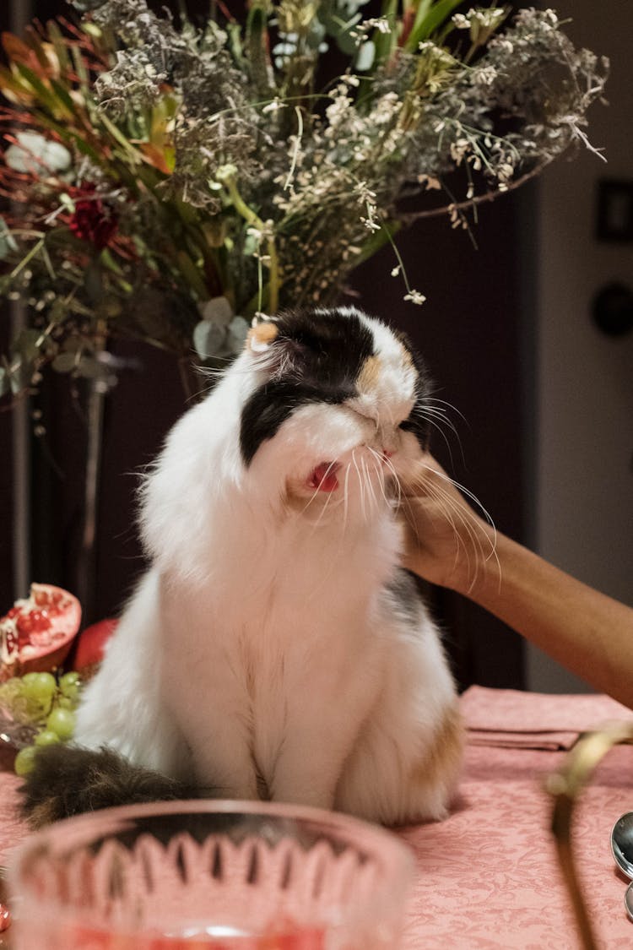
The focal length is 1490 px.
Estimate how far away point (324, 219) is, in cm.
120.5
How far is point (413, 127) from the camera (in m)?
1.198
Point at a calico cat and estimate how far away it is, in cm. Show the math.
Position in the image: (276, 597)
Edge pixels: (227, 795), (348, 308)
Size in pixels = sqrt((348 - 227)^2 + (795 - 308)^2) = 502 px
Physical size: about 34.0 cm
Distance from the camera = focal length * physical size / size in pixels = 1490 * 34.0 / 502 = 100.9 cm
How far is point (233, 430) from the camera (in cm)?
96.7
